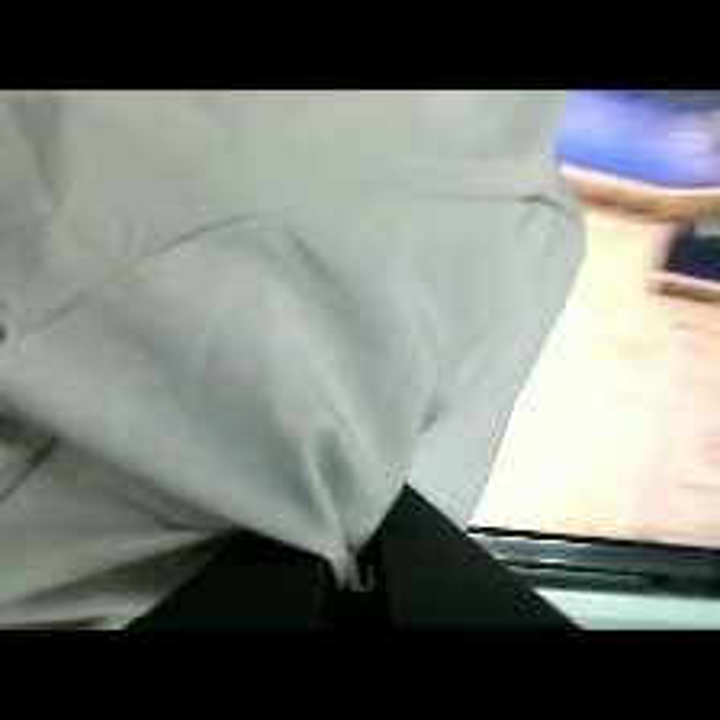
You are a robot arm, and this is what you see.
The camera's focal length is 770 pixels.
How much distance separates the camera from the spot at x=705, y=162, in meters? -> approximately 0.352 meters
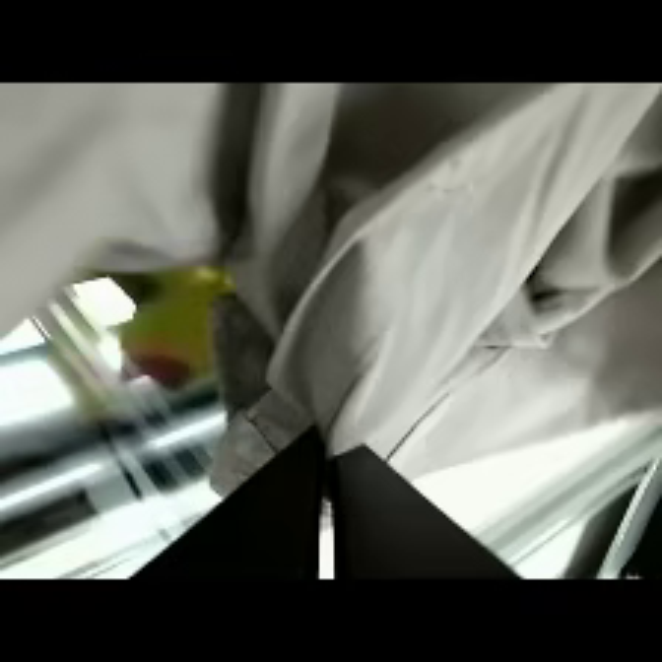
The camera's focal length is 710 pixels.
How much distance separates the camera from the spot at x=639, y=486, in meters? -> approximately 0.475 meters
